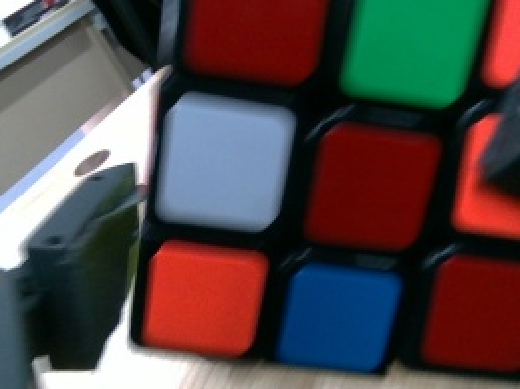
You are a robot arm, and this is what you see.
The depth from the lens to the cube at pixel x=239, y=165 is 8.1 cm.
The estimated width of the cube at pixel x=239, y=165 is 2.4 cm.
